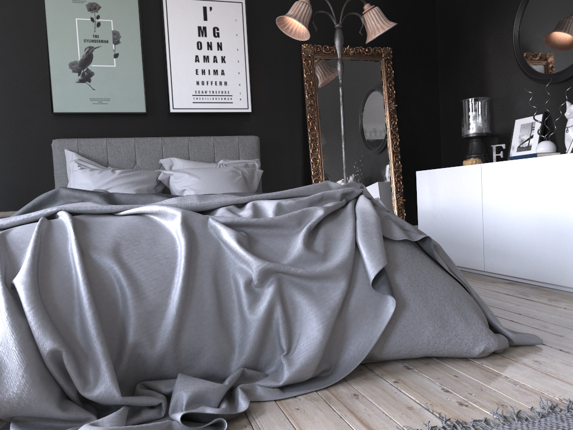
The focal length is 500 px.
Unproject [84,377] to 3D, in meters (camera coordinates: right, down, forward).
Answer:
(-0.65, 0.49, 1.59)

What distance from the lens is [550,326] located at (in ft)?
8.07

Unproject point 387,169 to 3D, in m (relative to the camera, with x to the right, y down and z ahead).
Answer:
(1.03, -0.57, 5.08)

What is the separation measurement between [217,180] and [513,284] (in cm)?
235

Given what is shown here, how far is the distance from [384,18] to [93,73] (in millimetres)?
2570

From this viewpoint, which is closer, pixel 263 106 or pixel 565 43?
pixel 565 43

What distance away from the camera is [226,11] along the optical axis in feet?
15.2

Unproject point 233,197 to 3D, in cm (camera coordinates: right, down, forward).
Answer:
(-26, -13, 244)

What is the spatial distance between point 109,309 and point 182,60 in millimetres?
3297

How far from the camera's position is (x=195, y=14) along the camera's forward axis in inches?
179

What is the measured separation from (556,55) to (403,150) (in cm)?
174

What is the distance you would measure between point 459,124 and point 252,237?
3734 mm

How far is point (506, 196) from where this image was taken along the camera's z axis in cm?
361

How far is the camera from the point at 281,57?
4840 mm

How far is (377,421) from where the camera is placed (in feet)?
5.07

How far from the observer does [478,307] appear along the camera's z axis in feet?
7.10

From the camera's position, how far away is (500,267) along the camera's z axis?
372 cm

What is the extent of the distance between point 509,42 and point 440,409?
12.5ft

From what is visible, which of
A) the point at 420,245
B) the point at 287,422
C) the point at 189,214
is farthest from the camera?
the point at 420,245

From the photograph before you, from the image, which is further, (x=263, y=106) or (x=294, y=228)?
(x=263, y=106)

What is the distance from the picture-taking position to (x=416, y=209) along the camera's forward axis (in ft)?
17.6

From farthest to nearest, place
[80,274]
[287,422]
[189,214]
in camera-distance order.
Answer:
[189,214] > [80,274] > [287,422]

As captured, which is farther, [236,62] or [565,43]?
[236,62]
